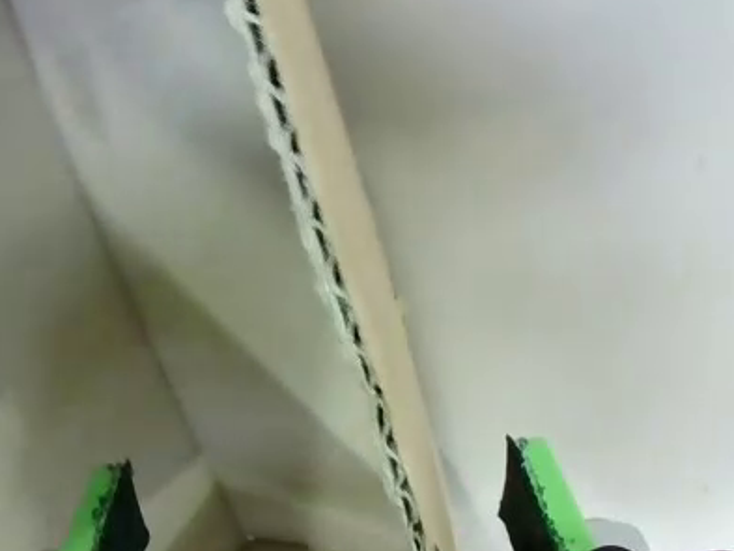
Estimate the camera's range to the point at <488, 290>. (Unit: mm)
Roughly 217 mm.
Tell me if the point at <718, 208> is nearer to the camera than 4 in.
No.
